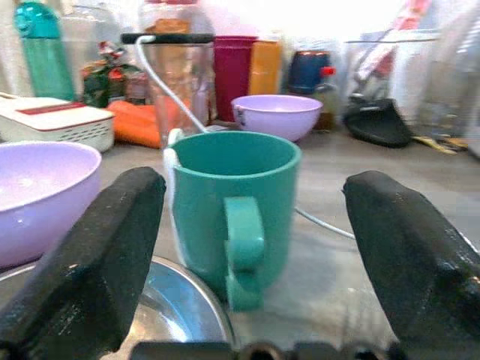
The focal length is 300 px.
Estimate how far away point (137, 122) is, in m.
0.482
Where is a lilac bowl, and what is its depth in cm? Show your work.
Location: (287, 116)
Edges: (234, 113), (317, 120)
Size in pixels = √((317 - 234)² + (120 - 113)²) = 83 px
True size ≈ 12.8 cm
Depth = focal length · true size / size in pixels = 300 · 12.8 / 83 = 46.3 cm
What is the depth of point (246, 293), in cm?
13.5
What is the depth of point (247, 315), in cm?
18.1
